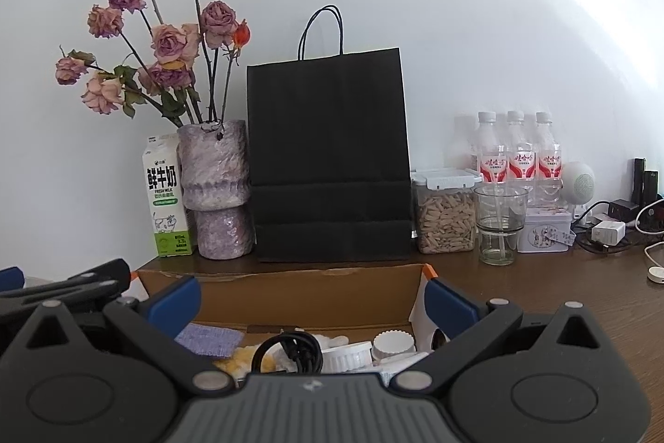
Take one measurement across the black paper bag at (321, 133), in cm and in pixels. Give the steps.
True size ≈ 24.4 cm
Edge pixels: (249, 136), (405, 130)
Apparent size = √((405 − 249)² + (136 − 130)²) = 156 px
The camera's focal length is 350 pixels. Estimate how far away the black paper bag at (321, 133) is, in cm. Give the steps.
Distance = focal length × true size ÷ apparent size = 350 × 24.4 ÷ 156 = 54.7 cm
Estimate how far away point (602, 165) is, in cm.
53.3
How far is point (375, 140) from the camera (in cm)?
50.2
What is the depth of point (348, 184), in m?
0.53
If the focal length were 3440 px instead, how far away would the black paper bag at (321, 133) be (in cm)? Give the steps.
Distance = focal length × true size ÷ apparent size = 3440 × 24.4 ÷ 156 = 538.1 cm
